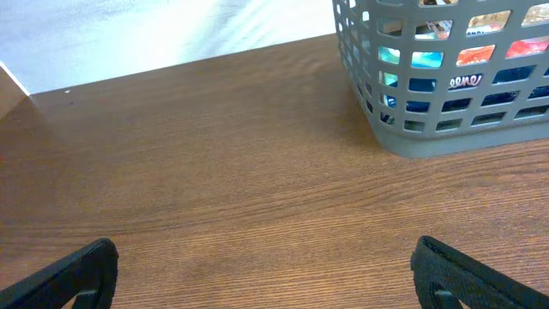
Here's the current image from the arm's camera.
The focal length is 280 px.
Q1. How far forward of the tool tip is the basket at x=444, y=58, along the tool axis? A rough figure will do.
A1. 0.14 m

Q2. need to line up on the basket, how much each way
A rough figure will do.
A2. Right: 0.13 m, then up: 0.05 m

